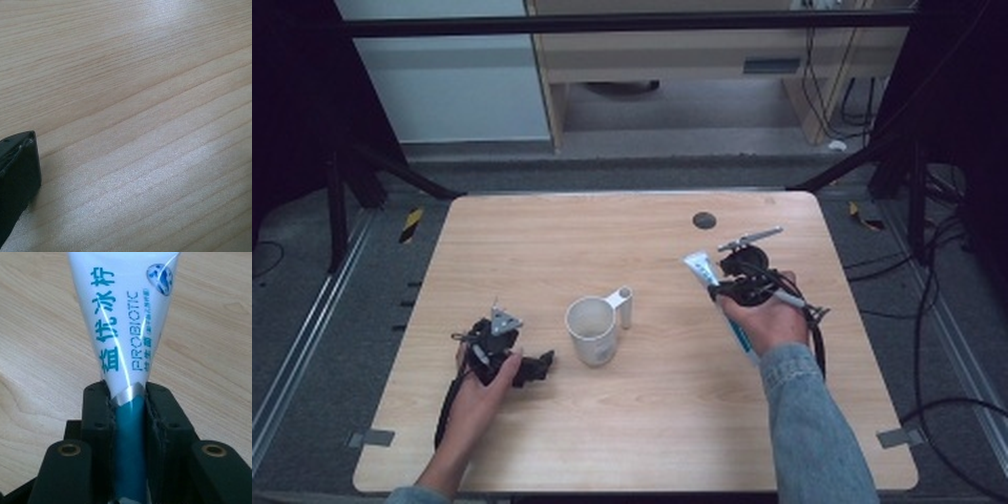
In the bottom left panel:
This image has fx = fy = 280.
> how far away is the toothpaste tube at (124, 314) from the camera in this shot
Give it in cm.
9.2cm
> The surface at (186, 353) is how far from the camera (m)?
0.234m
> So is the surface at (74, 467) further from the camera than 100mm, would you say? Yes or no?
no
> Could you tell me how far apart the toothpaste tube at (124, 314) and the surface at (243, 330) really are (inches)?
7.1in
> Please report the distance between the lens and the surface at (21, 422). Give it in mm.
207mm
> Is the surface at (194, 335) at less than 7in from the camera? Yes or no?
no
